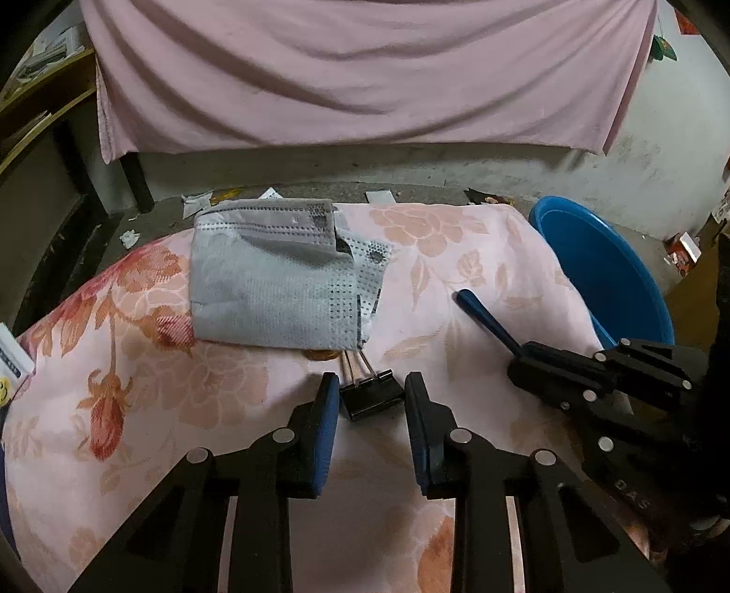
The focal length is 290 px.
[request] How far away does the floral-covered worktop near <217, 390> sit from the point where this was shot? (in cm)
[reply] 10.9 centimetres
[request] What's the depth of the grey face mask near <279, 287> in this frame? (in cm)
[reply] 10.9 centimetres
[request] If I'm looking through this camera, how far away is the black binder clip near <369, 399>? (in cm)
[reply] 11.3 centimetres
